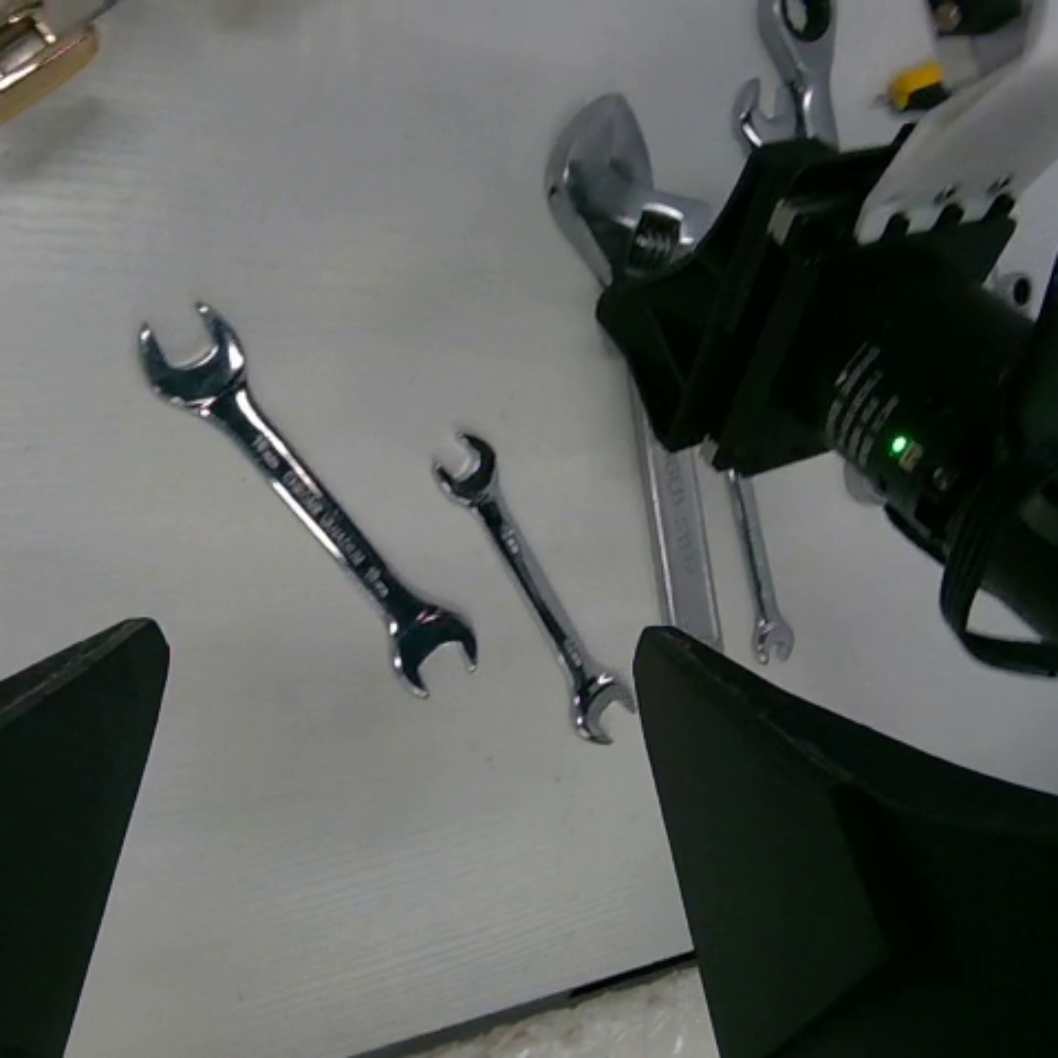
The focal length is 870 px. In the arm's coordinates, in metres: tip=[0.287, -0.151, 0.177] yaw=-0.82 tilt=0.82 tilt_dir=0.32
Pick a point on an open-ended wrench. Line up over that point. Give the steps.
Open-ended wrench: at (810, 98)
Spot straight below the gripper: (226, 526)
Error right in the picture ≈ 0.236 m
Error up in the picture ≈ 0.165 m
Picture right, in the arm's axes = (cos(yaw), sin(yaw)) = (cos(-0.82), sin(-0.82)) = (0.682, -0.731)
Picture up, in the arm's axes = (-sin(yaw), cos(yaw)) = (0.731, 0.682)
Move = error right × picture right + error up × picture up = 0.236 × (0.682, -0.731) + 0.165 × (0.731, 0.682) = (0.282, -0.060) m
Target = tip + move = (0.287, -0.151) + (0.282, -0.060) = (0.569, -0.211) m
Distance to move = √(0.282² + (-0.060)²) = 0.288 m
Lined up to begin with (within 0.02 m)? 0.288 ≥ 0.02, so no
